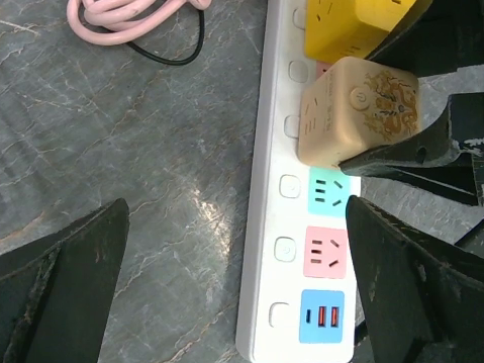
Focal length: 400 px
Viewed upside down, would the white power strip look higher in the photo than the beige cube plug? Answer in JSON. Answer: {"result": "yes"}
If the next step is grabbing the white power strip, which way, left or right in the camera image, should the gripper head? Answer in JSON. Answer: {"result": "right"}
